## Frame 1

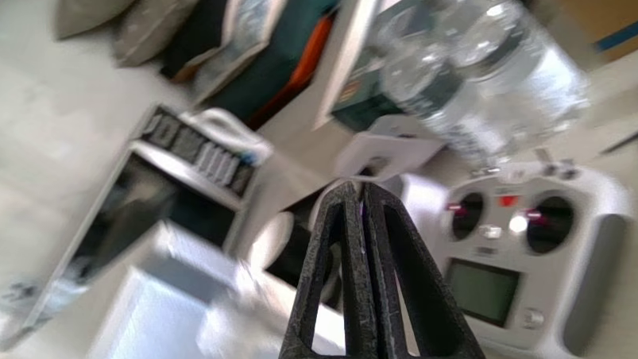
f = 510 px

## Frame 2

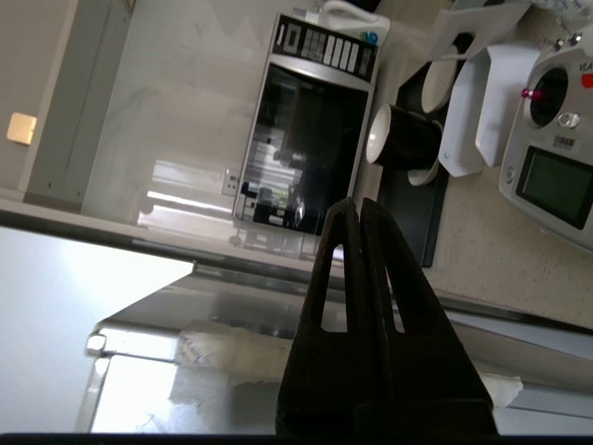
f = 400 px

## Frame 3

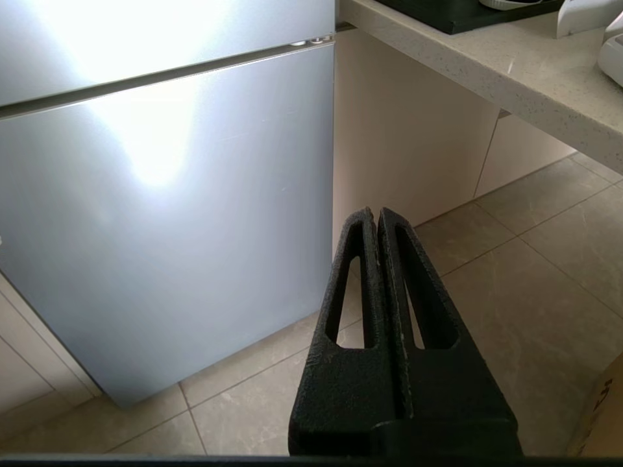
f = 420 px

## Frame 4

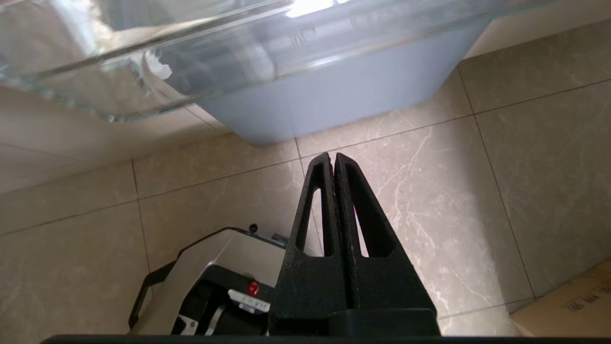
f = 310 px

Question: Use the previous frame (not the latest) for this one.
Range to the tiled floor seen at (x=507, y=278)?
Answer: 1.35 m.

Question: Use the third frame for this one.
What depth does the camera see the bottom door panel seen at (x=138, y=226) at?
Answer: About 0.77 m.

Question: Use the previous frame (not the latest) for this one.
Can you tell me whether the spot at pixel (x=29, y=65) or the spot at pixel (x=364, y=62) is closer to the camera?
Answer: Looks like the spot at pixel (x=29, y=65).

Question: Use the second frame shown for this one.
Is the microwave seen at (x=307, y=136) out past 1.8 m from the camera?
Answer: No

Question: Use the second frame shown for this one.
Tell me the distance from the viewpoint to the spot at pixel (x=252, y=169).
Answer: I'd say 1.02 m.

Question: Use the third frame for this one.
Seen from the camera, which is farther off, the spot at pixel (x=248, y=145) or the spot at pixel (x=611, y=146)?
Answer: The spot at pixel (x=248, y=145) is further away.

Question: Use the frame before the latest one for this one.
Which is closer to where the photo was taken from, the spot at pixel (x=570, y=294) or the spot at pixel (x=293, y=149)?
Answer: The spot at pixel (x=293, y=149), by the look of it.

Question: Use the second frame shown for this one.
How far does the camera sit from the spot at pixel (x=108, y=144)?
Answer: Close to 1.38 m.

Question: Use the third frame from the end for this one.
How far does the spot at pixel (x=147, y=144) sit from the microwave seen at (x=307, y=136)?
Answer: Looks like 0.66 m.

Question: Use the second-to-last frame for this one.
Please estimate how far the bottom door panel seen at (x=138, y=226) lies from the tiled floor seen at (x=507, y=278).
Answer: 1.13 m or so.

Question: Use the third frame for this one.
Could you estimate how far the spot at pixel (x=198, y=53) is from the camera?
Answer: Looks like 0.63 m.

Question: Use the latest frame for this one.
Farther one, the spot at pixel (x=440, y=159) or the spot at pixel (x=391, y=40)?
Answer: the spot at pixel (x=440, y=159)

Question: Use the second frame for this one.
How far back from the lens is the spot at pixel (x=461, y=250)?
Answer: Roughly 0.52 m.

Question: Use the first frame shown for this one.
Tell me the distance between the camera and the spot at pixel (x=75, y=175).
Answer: It's about 1.45 m away.

